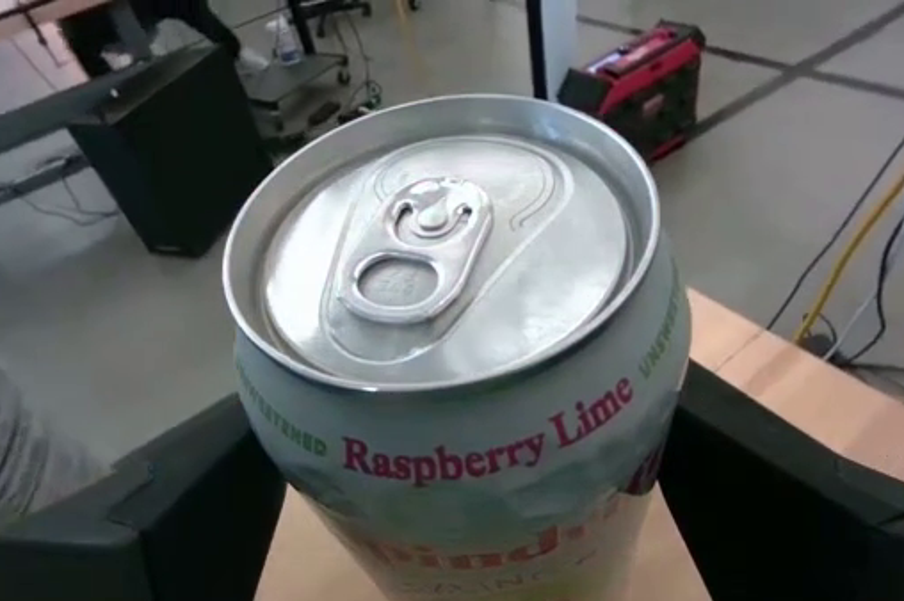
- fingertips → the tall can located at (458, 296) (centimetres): 4.3
